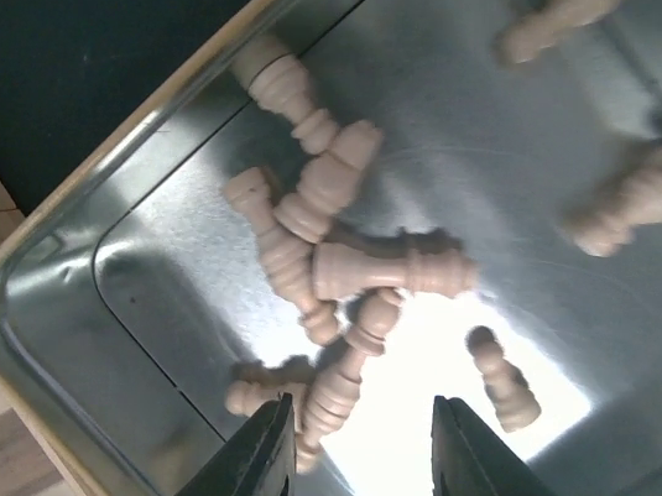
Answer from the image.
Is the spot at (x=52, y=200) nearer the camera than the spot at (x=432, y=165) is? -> yes
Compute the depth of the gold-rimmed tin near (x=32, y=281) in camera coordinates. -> 13.5 centimetres from the camera.
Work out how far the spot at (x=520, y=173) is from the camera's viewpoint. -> It's roughly 14.8 centimetres from the lens.
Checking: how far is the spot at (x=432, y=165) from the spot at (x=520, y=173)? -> 2.7 centimetres or so.
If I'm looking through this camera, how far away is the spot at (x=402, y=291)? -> About 15.8 centimetres from the camera.
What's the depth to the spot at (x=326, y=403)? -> Somewhere near 15.2 centimetres.
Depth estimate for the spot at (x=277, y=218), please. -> It's 14.5 centimetres away.
